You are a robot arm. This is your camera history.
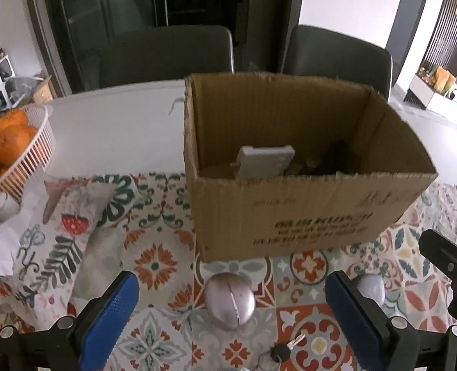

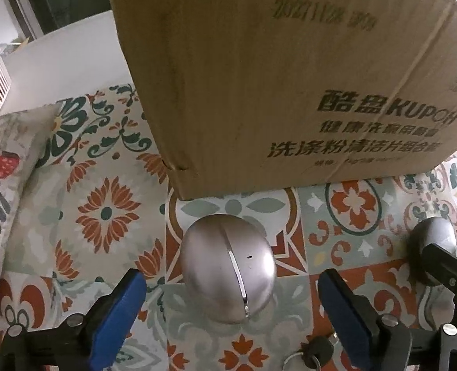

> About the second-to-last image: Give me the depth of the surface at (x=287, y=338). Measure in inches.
About 8.4 inches.
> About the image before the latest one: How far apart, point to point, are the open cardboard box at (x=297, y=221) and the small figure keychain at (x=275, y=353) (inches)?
About 5.6 inches.
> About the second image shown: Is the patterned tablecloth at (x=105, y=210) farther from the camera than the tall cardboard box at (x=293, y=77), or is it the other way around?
The patterned tablecloth.
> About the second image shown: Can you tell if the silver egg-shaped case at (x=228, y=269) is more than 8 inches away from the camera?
No.
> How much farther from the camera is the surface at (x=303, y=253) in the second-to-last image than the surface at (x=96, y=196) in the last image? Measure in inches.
4.4 inches.
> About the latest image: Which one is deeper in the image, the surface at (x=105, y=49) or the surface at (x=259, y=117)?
The surface at (x=105, y=49).
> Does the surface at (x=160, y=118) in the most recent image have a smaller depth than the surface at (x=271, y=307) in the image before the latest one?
Yes.
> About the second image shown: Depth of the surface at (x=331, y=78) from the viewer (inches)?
About 2.9 inches.
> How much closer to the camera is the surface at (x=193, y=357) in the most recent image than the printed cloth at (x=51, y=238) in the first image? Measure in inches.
3.9 inches.
